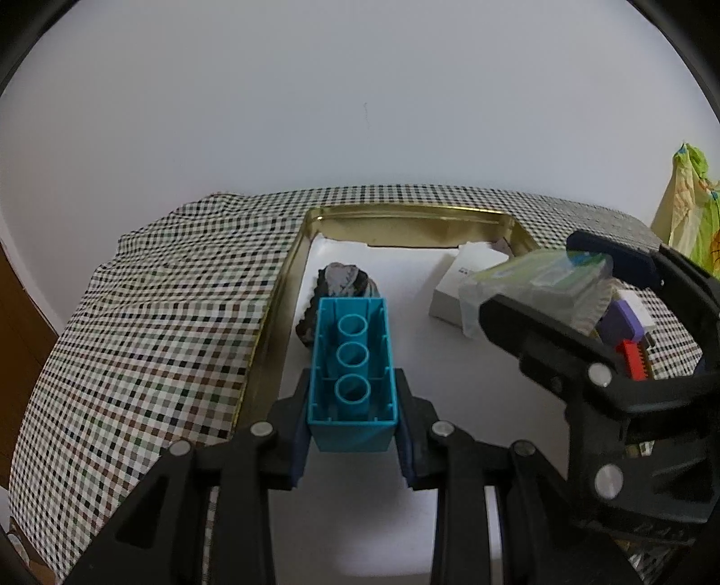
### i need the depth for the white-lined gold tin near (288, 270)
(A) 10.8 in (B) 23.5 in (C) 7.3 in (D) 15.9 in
(C) 7.3 in

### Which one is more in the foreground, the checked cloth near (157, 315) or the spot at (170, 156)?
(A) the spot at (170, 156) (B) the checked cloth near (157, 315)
(B) the checked cloth near (157, 315)

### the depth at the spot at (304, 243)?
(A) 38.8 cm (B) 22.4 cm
(B) 22.4 cm

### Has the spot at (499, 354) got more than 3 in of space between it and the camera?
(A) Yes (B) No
(A) Yes

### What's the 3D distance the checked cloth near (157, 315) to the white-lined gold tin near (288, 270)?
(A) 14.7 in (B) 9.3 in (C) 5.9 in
(C) 5.9 in

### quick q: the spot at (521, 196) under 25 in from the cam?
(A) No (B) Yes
(B) Yes

